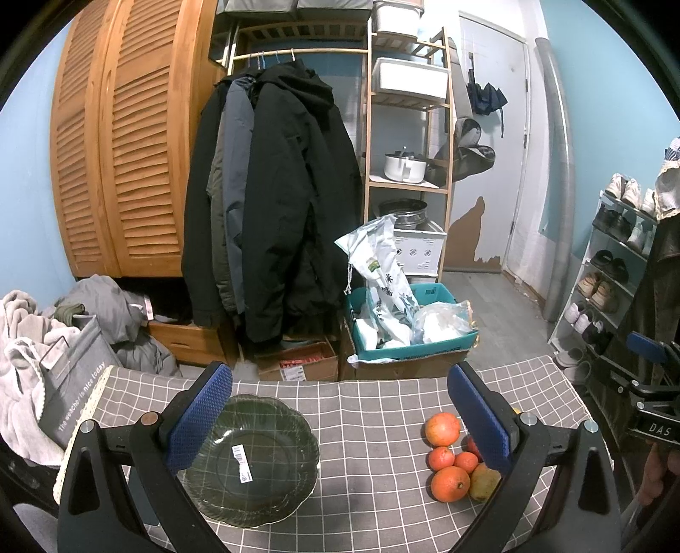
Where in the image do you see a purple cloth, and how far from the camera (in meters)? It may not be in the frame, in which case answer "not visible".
not visible
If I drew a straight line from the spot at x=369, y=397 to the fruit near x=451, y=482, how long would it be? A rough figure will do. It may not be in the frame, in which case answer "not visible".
~0.23m
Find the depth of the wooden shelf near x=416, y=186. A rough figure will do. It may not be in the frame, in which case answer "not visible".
~0.79m
